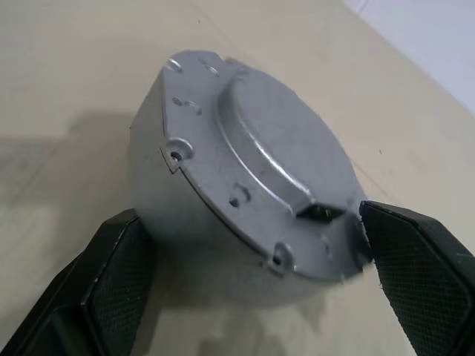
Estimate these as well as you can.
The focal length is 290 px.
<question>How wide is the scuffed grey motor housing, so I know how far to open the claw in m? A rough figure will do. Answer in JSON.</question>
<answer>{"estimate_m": 0.08}</answer>
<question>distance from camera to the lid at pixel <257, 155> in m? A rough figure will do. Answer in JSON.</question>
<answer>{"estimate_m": 0.08}</answer>
